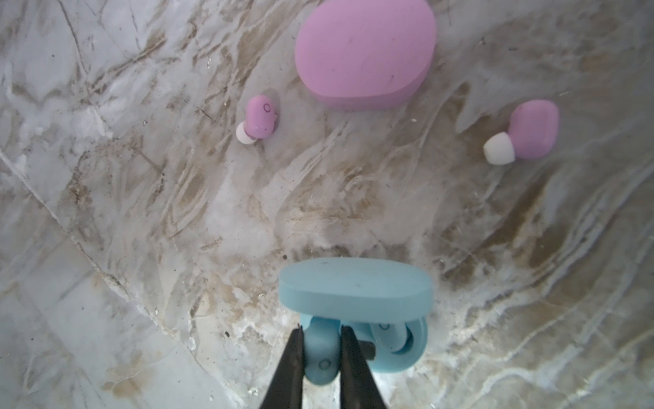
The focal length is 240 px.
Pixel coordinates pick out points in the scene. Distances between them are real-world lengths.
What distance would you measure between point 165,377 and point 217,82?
19.5cm

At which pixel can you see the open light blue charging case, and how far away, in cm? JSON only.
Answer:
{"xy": [396, 353], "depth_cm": 10.6}

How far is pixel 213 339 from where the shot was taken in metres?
0.156

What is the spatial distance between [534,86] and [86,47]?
0.960 ft

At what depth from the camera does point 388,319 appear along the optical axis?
73mm

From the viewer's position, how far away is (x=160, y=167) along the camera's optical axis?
0.536 ft

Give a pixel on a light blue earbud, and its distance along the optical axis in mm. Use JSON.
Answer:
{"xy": [321, 356], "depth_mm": 80}

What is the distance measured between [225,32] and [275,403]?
6.95 inches

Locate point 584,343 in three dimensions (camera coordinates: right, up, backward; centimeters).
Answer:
(10.8, -5.5, -10.3)

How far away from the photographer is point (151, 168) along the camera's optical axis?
0.544 feet

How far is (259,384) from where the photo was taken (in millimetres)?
147

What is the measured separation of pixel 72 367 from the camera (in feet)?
0.650

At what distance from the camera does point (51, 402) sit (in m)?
0.208

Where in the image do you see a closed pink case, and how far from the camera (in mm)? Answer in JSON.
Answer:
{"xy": [367, 49], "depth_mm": 98}

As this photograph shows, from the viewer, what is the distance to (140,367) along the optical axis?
176 millimetres

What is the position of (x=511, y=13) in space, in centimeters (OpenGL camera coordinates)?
(8.0, 7.8, -10.5)

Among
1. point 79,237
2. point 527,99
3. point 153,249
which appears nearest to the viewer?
point 527,99

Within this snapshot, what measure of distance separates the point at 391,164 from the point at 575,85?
0.078 meters

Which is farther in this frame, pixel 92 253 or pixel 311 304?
pixel 92 253

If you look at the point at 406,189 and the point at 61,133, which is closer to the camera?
the point at 406,189
